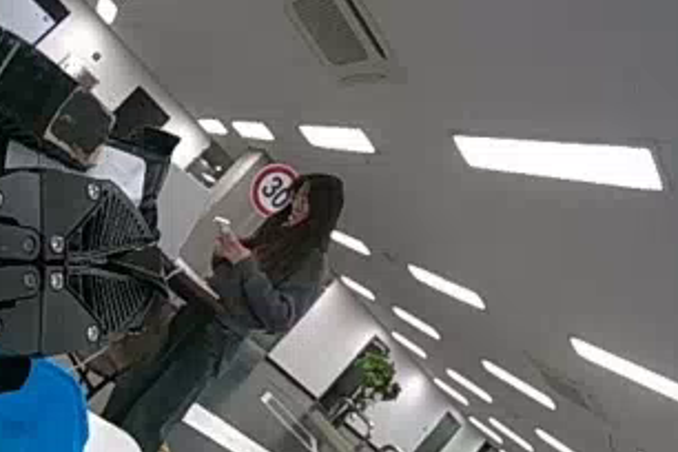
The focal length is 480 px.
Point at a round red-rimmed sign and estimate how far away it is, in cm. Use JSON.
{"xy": [269, 196], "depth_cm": 399.9}
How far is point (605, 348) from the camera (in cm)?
384.9
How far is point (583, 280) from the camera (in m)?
3.35
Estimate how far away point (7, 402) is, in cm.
55.0
